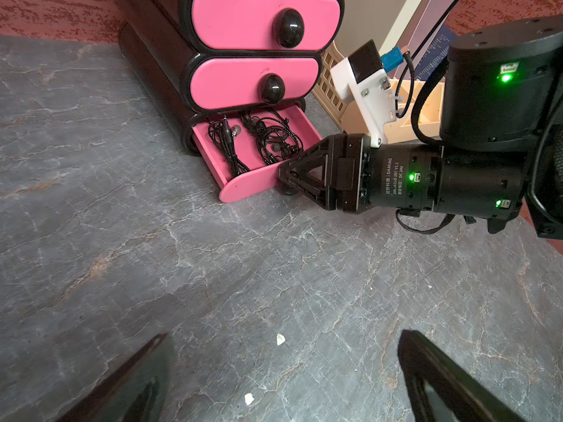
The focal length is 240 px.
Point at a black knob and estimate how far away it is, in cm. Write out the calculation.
Position in the image: (288, 22)
Opposite edges: (273, 28), (304, 28)
Size in pixels = 304 - 273 = 31 px
True size ~ 3.0 cm
Distance from the camera = focal length * true size / size in pixels = 240 * 3.0 / 31 = 23.2 cm
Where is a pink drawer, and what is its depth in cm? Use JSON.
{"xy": [225, 80], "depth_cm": 24.1}
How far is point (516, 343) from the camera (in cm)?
31.2
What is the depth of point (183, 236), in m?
0.242
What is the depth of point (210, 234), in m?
0.254
